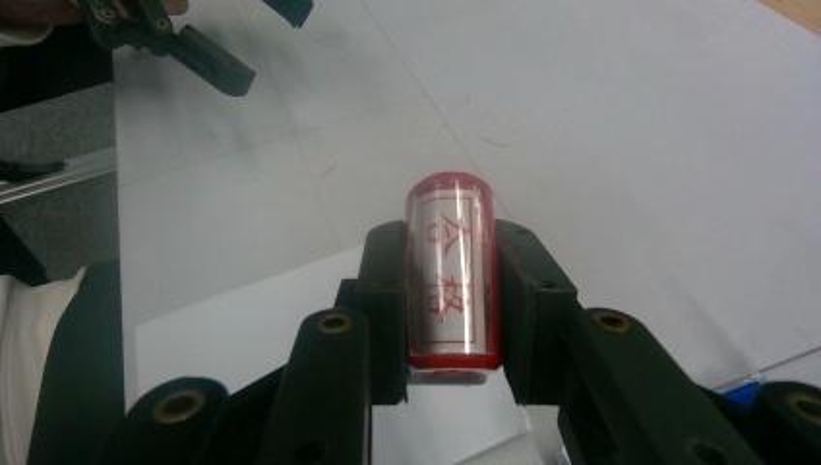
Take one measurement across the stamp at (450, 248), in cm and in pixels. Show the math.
Real span ≈ 4.2 cm
Endpoints: (448, 173), (455, 368)
Span in the image = sqrt((455 - 448)^2 + (368 - 173)^2) = 195 px
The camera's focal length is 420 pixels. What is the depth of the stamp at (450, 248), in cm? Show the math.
Distance = focal length * real span / span in the image = 420 * 4.2 / 195 = 9.0 cm
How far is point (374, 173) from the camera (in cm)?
24.7
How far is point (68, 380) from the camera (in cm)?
22.7
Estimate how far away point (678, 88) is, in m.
0.286
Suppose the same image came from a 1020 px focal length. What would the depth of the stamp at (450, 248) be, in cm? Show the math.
Distance = focal length * real span / span in the image = 1020 * 4.2 / 195 = 22.0 cm
